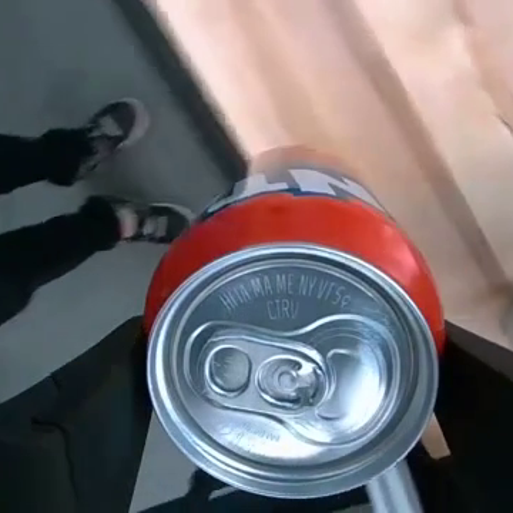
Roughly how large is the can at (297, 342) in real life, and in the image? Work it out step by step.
Physical size ≈ 6.0 cm
Endpoints: (187, 232), (406, 452)
Size in the image = √((406 - 187)² + (452 - 232)²) = 310 px
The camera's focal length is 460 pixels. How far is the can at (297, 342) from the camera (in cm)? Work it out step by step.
Distance from the camera = focal length · physical size / size in the image = 460 · 6.0 / 310 = 8.9 cm
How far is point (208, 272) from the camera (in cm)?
8.3
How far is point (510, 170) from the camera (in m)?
0.247
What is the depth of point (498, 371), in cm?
7.6
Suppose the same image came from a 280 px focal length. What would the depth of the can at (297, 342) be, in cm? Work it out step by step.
Distance from the camera = focal length · physical size / size in the image = 280 · 6.0 / 310 = 5.4 cm
